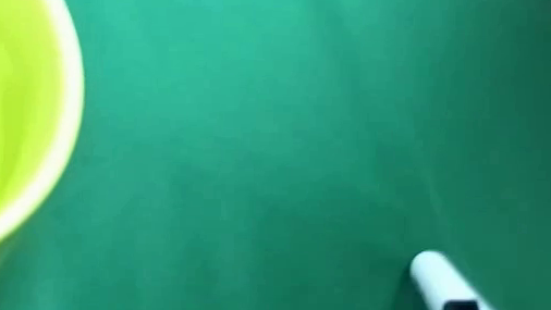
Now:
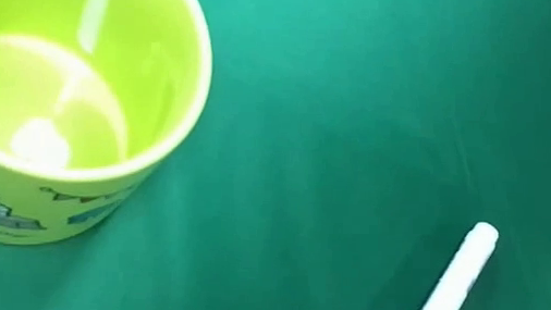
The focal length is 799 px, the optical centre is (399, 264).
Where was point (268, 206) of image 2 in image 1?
out of view
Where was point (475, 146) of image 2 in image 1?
[455, 213]
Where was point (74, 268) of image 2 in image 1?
out of view
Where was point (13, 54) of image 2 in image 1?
out of view
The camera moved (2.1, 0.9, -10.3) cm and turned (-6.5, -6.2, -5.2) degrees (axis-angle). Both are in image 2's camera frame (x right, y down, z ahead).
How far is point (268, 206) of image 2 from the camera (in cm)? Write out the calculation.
Match in image 1: out of view, so can't triangulate
Depth: about 34.6 cm
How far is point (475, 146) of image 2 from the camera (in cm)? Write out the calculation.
Match in image 1: (455, 213)
Lens distortion: small
Corrected for the turn = (455, 213) rotated by (6.5, 6.2, 5.2) degrees = (553, 129)
Disparity in x = 553 - 475 = 78 px
Pixels from centre = 553 - 399 = 154 px
Depth = (focal length * move right - pixels from centre * move ahead) / disparity = (799 * 2.1 - 154 * (-10.3)) / 78 = (1677.9 - (-1586.2)) / 78 = 3264.1 / 78 = 41.8 cm
